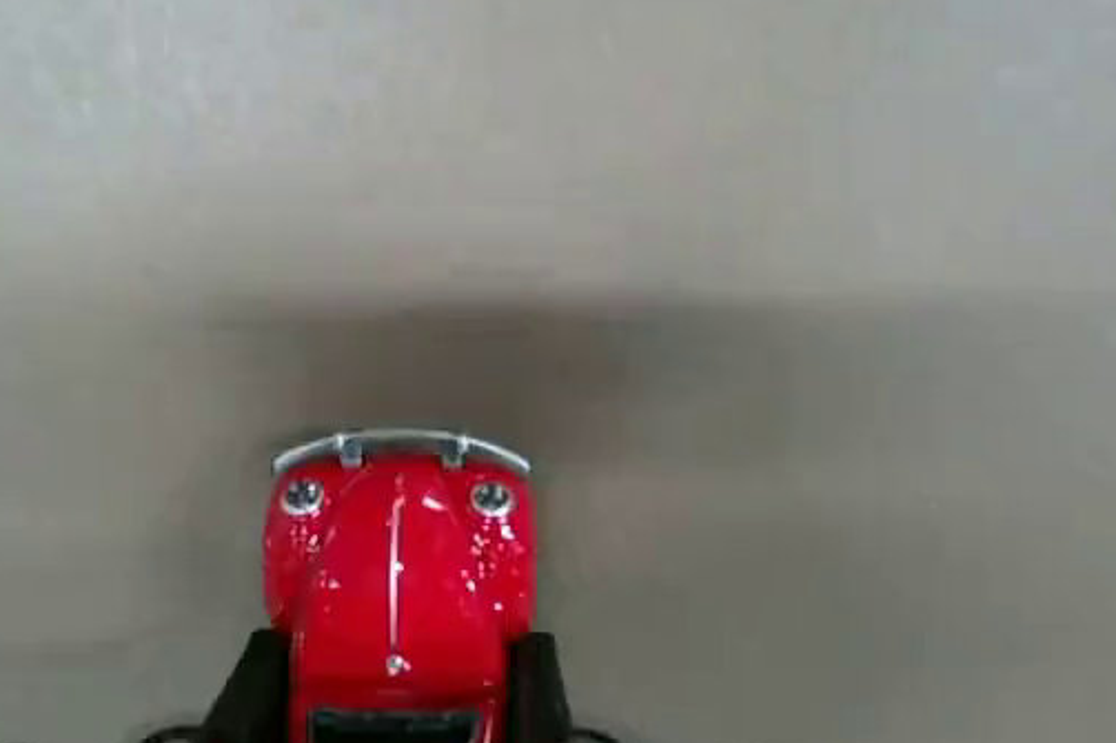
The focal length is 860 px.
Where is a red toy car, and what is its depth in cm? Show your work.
Position in the image: (400, 560)
Edge pixels: (291, 673), (504, 673)
Span in the image = 504 - 291 = 213 px
True span ≈ 3.3 cm
Depth = focal length * true span / span in the image = 860 * 3.3 / 213 = 13.3 cm
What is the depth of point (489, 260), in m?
0.160
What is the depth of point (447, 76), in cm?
15.2
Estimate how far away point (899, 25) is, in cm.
15.3
